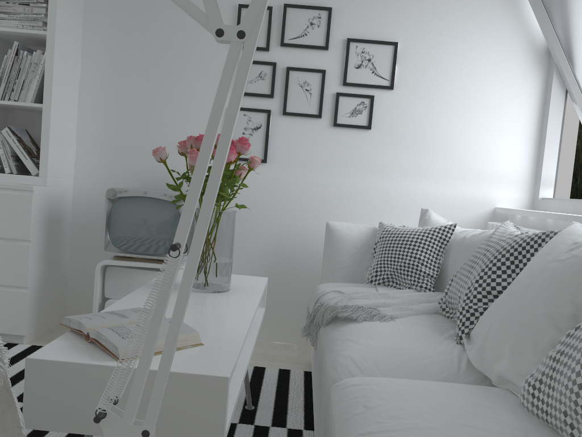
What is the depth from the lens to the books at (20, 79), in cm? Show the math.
Opposite edges: (28, 54), (12, 101)
True size across the view ≈ 26.8 cm
Size in the image = sqrt((28 - 12)^2 + (101 - 54)^2) = 50 px
Focal length ≈ 500 px
Distance from the camera = focal length * true size / size in the image = 500 * 26.8 / 50 = 268.0 cm
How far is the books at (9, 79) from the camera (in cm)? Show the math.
Opposite edges: (17, 56), (0, 100)
True size across the view ≈ 25.7 cm
Size in the image = sqrt((17 - 0)^2 + (100 - 56)^2) = 47 px
Distance from the camera = focal length * true size / size in the image = 500 * 25.7 / 47 = 273.4 cm
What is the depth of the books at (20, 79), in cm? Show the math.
Opposite edges: (28, 53), (12, 100)
True size across the view ≈ 27.8 cm
Size in the image = sqrt((28 - 12)^2 + (100 - 53)^2) = 50 px
Distance from the camera = focal length * true size / size in the image = 500 * 27.8 / 50 = 278.0 cm
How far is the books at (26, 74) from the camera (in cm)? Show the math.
Opposite edges: (34, 52), (19, 101)
True size across the view ≈ 28.7 cm
Size in the image = sqrt((34 - 19)^2 + (101 - 52)^2) = 51 px
Distance from the camera = focal length * true size / size in the image = 500 * 28.7 / 51 = 281.4 cm
